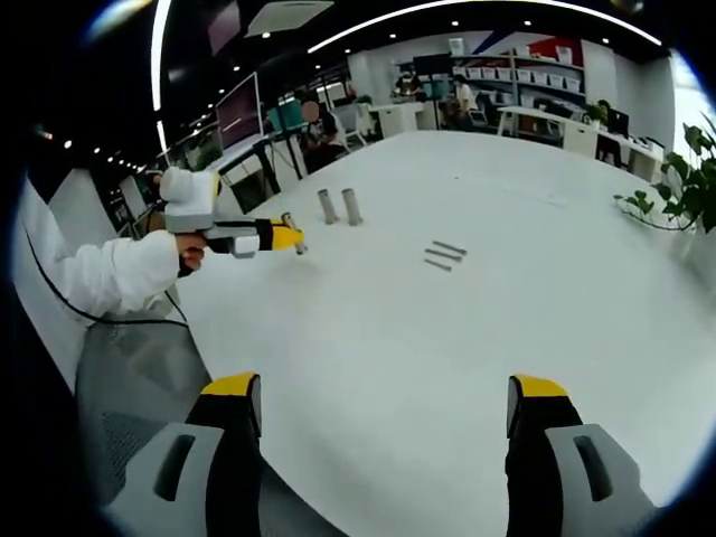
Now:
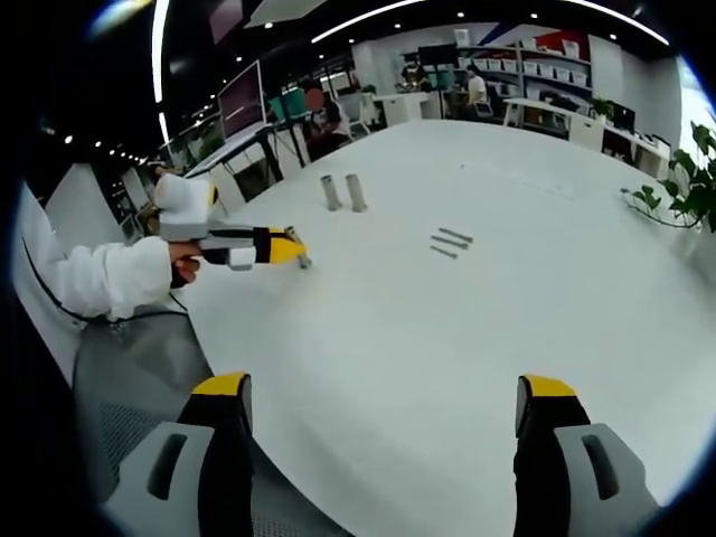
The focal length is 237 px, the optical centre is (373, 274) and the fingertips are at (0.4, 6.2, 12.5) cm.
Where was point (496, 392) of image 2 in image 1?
[489, 400]
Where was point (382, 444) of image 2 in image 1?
[378, 448]
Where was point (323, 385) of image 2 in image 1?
[322, 393]
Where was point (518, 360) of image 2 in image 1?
[510, 366]
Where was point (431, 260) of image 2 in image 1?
[425, 273]
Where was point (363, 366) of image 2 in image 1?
[359, 374]
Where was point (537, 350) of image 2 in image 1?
[529, 356]
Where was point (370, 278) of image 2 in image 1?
[366, 290]
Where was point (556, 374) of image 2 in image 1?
[547, 375]
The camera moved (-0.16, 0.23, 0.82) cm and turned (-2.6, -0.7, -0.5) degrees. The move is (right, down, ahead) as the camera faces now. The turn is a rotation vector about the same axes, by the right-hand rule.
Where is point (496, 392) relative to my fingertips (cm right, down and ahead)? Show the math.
Match in image 1: (489, 400)
Lens distortion: too large to triangulate
Estimated depth: about 15.8 cm
Right of the camera: about 10.1 cm
Down from the camera: about 9.6 cm
From the fingertips = (right, down, depth) - fingertips = (10.1, 9.6, 15.8) - (0.4, 6.2, 12.5) = (9.7, 3.4, 3.3) cm
Between the fingers? no
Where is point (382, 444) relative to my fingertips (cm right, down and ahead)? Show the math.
Match in image 1: (378, 448)
Lens distortion: too large to triangulate
Estimated depth: about 14.9 cm
Right of the camera: about 0.7 cm
Down from the camera: about 13.2 cm
From the fingertips = (right, down, depth) - fingertips = (0.7, 13.2, 14.9) - (0.4, 6.2, 12.5) = (0.3, 7.0, 2.4) cm
Between the fingers? no
